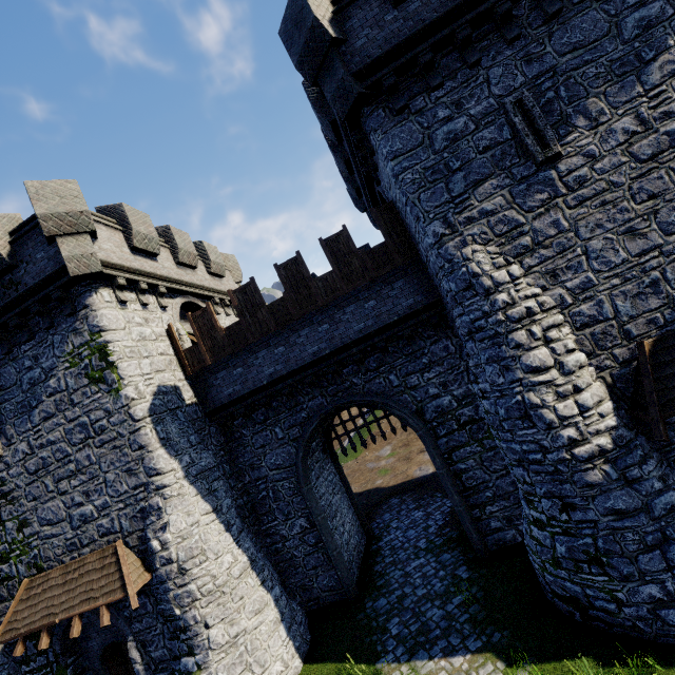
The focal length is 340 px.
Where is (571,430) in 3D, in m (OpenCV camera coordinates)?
(5.13, 2.05, 7.42)

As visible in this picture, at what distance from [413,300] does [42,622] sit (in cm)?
1542

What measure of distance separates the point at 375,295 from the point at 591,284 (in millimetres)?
6036

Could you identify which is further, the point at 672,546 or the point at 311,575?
the point at 311,575

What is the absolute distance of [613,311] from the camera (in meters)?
7.84

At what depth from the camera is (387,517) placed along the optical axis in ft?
56.7

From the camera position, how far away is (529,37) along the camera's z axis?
27.1 ft

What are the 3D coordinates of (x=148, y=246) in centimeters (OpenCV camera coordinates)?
(-755, -364, 1345)

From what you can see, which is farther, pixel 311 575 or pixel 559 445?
pixel 311 575

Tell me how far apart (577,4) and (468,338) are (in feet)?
27.2

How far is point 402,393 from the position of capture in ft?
39.7

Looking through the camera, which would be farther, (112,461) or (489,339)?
(112,461)

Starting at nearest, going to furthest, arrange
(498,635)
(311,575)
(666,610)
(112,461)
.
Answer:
1. (666,610)
2. (498,635)
3. (112,461)
4. (311,575)

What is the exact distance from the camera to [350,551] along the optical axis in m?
13.9

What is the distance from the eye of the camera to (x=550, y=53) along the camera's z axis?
26.7 feet

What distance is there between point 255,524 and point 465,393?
9.35 m

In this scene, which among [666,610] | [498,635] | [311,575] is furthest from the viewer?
[311,575]

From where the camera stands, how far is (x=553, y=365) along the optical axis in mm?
7738

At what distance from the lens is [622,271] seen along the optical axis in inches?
307

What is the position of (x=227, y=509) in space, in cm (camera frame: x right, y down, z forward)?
(-372, 583, 1141)

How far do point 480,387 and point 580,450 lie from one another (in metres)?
2.45

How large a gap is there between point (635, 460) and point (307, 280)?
10.1m

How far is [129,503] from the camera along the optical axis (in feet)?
35.1
